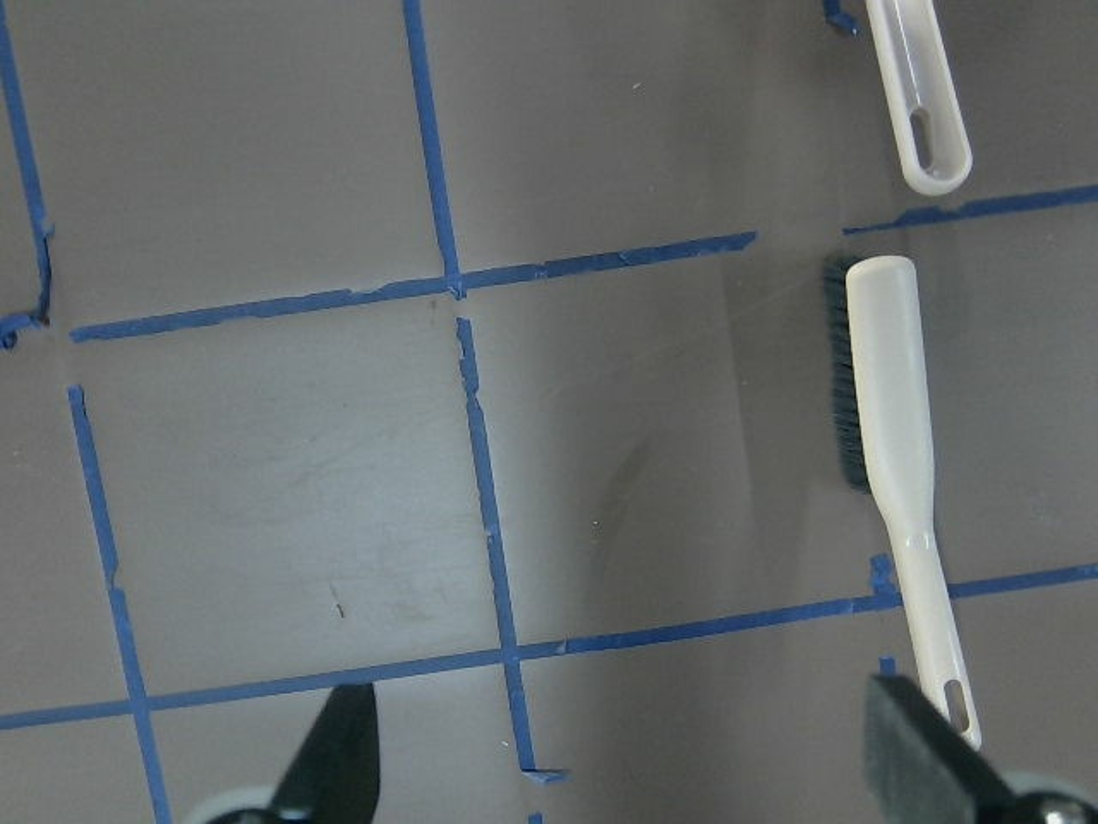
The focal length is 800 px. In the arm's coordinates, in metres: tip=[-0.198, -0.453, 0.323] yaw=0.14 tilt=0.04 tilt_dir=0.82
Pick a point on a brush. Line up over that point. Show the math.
Brush: at (882, 404)
Where the gripper would land: (563, 458)
Offset right in the picture ≈ 0.173 m
Offset up in the picture ≈ 0.034 m
Picture right, in the arm's axes = (cos(yaw), sin(yaw)) = (cos(0.14), sin(0.14)) = (0.990, 0.140)
Picture up, in the arm's axes = (-sin(yaw), cos(yaw)) = (-0.140, 0.990)
Move = offset right × picture right + offset up × picture up = 0.173 × (0.990, 0.140) + 0.034 × (-0.140, 0.990) = (0.167, 0.058) m
Target = tip + move = (-0.198, -0.453) + (0.167, 0.058) = (-0.031, -0.395) m
Length of the move = √(0.167² + 0.058²) = 0.177 m
Lined up before the move (within 0.02 m)? 0.177 ≥ 0.02, so no
